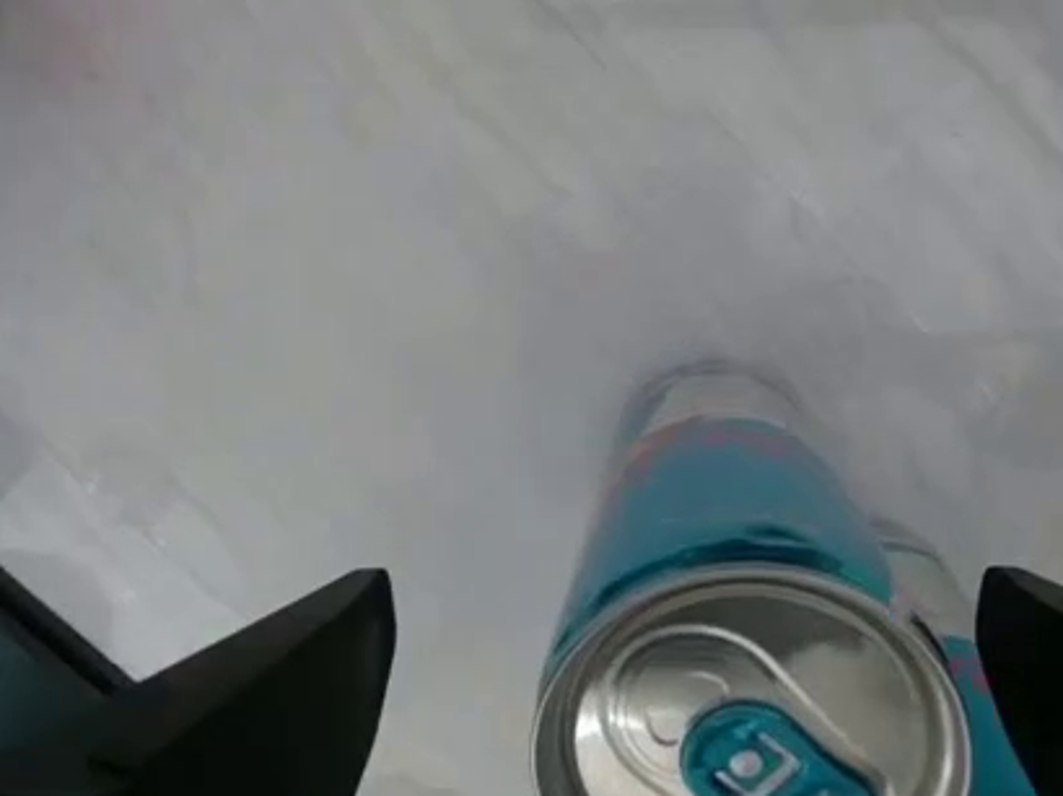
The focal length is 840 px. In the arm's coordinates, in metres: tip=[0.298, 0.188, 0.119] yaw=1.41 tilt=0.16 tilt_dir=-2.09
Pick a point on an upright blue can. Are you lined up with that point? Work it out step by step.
Upright blue can: at (750, 755)
Where the gripper would land: (698, 608)
Error right in the image ~ 0.007 m
Error up in the image ~ -0.013 m
Image right, in the arm's axes = (cos(yaw), sin(yaw)) = (cos(1.41), sin(1.41)) = (0.160, 0.987)
Image up, in the arm's axes = (-sin(yaw), cos(yaw)) = (-0.987, 0.160)
Move = error right * image right + error up * image up = 0.007 * (0.160, 0.987) + (-0.013) * (-0.987, 0.160) = (0.014, 0.005) m
New position = tip + move = (0.298, 0.188) + (0.014, 0.005) = (0.312, 0.193) m
Distance to move = sqrt(0.014**2 + 0.005**2) = 0.015 m
Lined up (within 0.02 m)? 0.015 < 0.02, so yes
